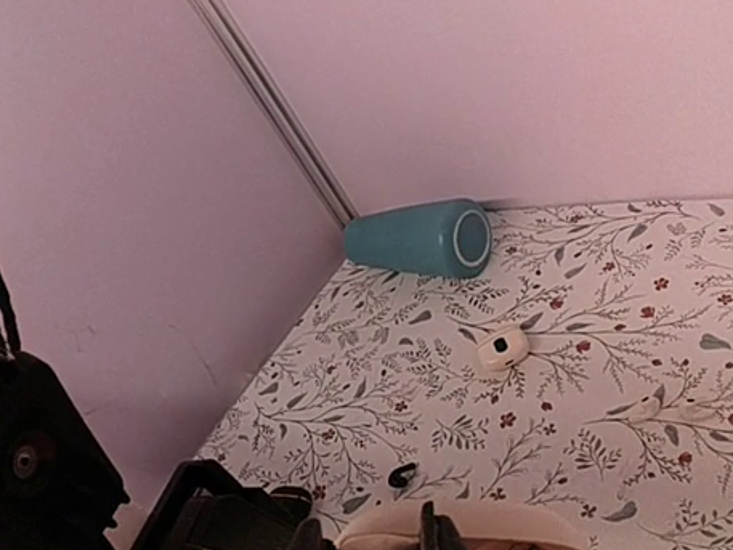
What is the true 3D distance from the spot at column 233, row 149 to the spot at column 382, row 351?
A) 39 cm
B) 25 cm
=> A
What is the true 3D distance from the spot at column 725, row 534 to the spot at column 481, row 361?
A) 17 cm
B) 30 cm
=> B
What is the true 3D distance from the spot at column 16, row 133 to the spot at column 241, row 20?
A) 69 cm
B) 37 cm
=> B
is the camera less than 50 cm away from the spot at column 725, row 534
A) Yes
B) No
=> A
